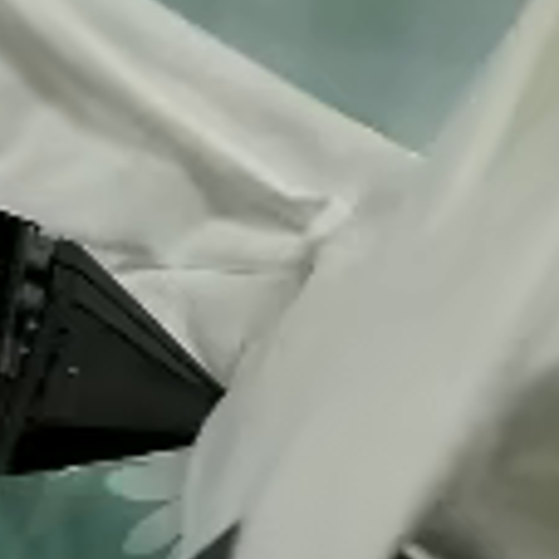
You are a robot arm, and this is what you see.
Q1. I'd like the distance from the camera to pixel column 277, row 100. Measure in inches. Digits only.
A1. 17.5

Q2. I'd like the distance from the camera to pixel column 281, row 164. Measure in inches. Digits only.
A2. 17.4

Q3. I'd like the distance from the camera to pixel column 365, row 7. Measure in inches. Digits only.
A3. 17.1

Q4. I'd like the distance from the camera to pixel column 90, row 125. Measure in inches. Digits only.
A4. 18.4

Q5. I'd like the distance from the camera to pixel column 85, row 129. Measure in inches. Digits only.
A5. 18.5

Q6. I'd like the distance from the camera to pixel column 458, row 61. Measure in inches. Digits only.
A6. 16.6

